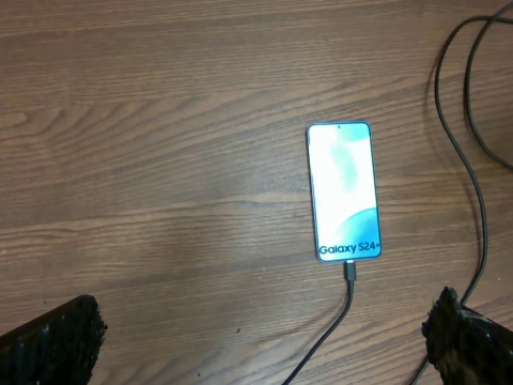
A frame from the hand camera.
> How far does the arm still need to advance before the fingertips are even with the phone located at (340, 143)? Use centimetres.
I'd say 31.6 centimetres.
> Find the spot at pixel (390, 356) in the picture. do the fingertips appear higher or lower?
In the picture, the fingertips appear higher than the spot at pixel (390, 356).
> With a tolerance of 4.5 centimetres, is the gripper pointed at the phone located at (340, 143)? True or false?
False
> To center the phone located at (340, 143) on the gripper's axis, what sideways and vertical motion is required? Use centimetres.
It's 8.0 centimetres right and 5.4 centimetres down.
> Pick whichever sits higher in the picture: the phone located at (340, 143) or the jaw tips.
In the picture, the phone located at (340, 143) appears higher than the jaw tips.
